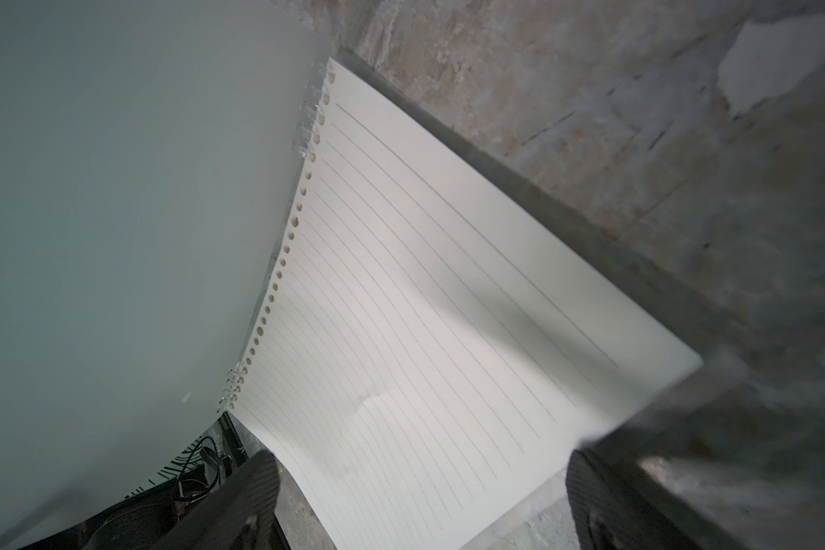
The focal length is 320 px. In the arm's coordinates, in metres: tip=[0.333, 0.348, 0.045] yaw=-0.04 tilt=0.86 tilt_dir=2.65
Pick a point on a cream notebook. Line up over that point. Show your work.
Cream notebook: pixel (448, 351)
Where the gripper would land: (483, 423)
Offset right in the picture ≈ -0.014 m
Offset up in the picture ≈ 0.023 m
Picture right, in the arm's axes = (cos(yaw), sin(yaw)) = (cos(-0.04), sin(-0.04)) = (0.999, -0.040)
Picture up, in the arm's axes = (-sin(yaw), cos(yaw)) = (0.040, 0.999)
Move = offset right × picture right + offset up × picture up = -0.014 × (0.999, -0.040) + 0.023 × (0.040, 0.999) = (-0.013, 0.024) m
New position = tip + move = (0.333, 0.348) + (-0.013, 0.024) = (0.320, 0.372) m
Length of the move = √((-0.013)² + 0.024²) = 0.027 m
Lined up already (within 0.02 m)? 0.027 ≥ 0.02, so no
